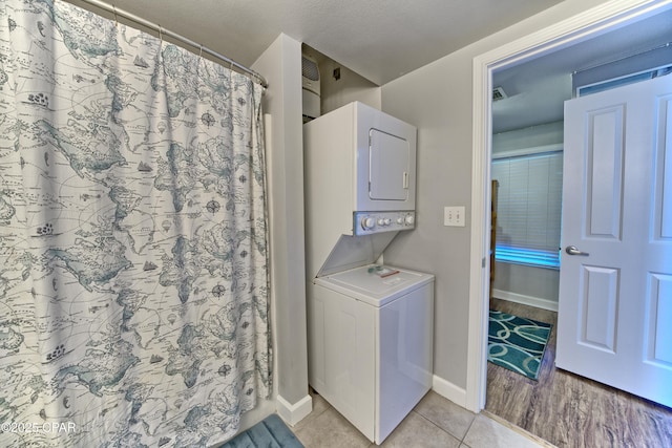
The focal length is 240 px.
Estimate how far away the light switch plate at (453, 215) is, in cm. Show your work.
Edges: (443, 216), (465, 216)
Real size ≈ 14.3 cm
Size in the image = 465 − 443 = 22 px
Distance from the camera = focal length × real size ÷ size in the image = 240 × 14.3 ÷ 22 = 156.0 cm
